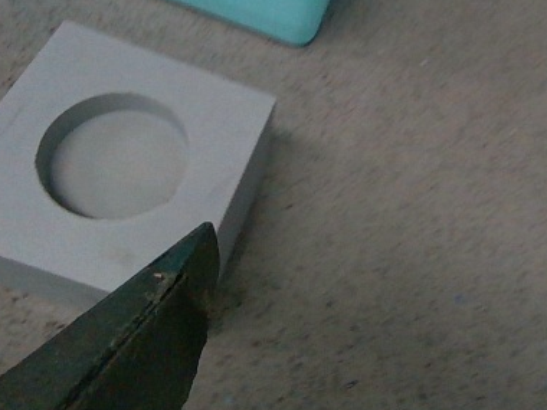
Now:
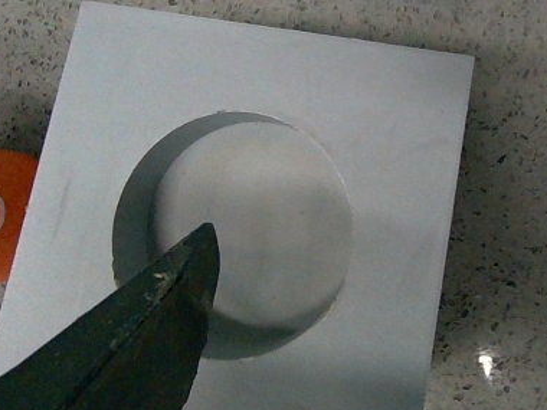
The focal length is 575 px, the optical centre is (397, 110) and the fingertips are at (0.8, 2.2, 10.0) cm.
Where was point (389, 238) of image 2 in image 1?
[209, 171]
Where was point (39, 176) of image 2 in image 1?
[3, 101]
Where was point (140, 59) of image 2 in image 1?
[89, 57]
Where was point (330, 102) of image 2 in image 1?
[193, 101]
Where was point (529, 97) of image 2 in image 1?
[315, 171]
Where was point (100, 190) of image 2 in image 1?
[42, 113]
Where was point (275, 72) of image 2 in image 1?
[167, 79]
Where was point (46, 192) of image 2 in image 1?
[5, 109]
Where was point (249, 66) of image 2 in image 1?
[153, 75]
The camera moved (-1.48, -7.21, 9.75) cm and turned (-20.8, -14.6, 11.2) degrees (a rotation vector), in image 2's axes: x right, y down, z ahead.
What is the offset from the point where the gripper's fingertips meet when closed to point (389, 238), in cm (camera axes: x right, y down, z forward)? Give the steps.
In image 1: (209, 171)
Lens distortion: small
With the camera's turn undone = (209, 171) rotated by (20.8, 14.6, -11.2) degrees = (355, -18)
Parallax in y = -18 - 238 = -256 px
Pixels from centre = -18 - 110 = -128 px
Depth = (focal length × move down - pixels from centre × move ahead) / parallax = (575 × (-7.21) - (-128) × 9.75) / (-256) = (-4145.75 - (-1248)) / (-256) = -2897.75 / (-256) = 11.3 cm
Right of the camera = (x - centre x) × depth / focal length = (389 - 397) × 11.3 / 575 = -0.2 cm
Down from the camera = (y - centre y) × depth / focal length = (238 - 110) × 11.3 / 575 = 2.5 cm
From the fingertips = (right, down, depth) - fingertips = (-0.2, 2.5, 11.3) - (0.8, 2.2, 10.0) = (-1.0, 0.3, 1.3) cm
Between the fingers? maybe
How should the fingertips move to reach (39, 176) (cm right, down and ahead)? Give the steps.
In image 1: (3, 101)
Lens distortion: small
With the camera's turn undone = (3, 101) rotated by (20.8, 14.6, -11.2) degrees = (163, -43)
Parallax in y = -43 - 176 = -219 px
Pixels from centre = -43 - 110 = -153 px
Depth = (focal length × move down - pixels from centre × move ahead) / parallax = (575 × (-7.21) - (-153) × 9.75) / (-219) = (-4145.75 - (-1491.75)) / (-219) = -2654 / (-219) = 12.1 cm
Right of the camera = (x - centre x) × depth / focal length = (39 - 397) × 12.1 / 575 = -7.5 cm
Down from the camera = (y - centre y) × depth / focal length = (176 - 110) × 12.1 / 575 = 1.4 cm
From the fingertips = (right, down, depth) - fingertips = (-7.5, 1.4, 12.1) - (0.8, 2.2, 10.0) = (-8.3, -0.8, 2.1) cm
Between the fingers? no
